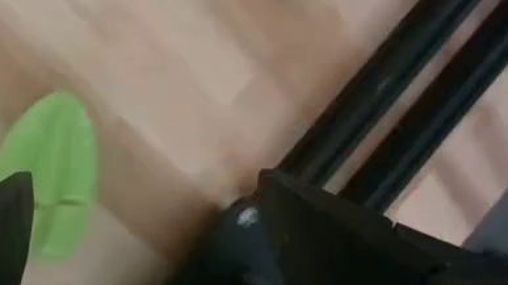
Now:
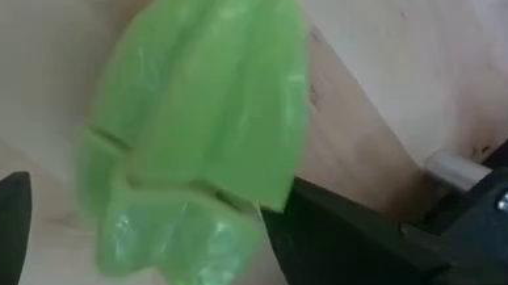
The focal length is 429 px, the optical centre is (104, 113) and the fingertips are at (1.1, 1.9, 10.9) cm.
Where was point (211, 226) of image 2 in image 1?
[58, 218]
